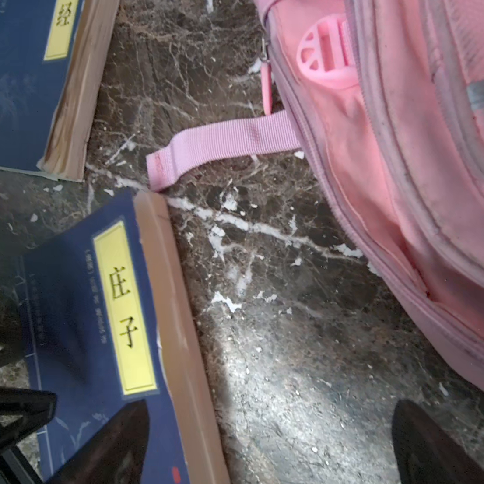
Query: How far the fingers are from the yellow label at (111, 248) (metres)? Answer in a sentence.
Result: The Euclidean distance from the gripper fingertips to the yellow label at (111, 248) is 0.136 m.
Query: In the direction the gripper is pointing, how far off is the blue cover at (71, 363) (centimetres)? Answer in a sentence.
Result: The remaining forward travel before the fingers are even with the blue cover at (71, 363) is 7.8 cm.
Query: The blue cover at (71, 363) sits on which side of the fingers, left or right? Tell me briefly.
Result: The blue cover at (71, 363) lies to the gripper's left.
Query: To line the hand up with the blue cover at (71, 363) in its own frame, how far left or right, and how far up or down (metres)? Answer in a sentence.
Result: It's 0.125 m to the left and 0.060 m down in the gripper's frame.
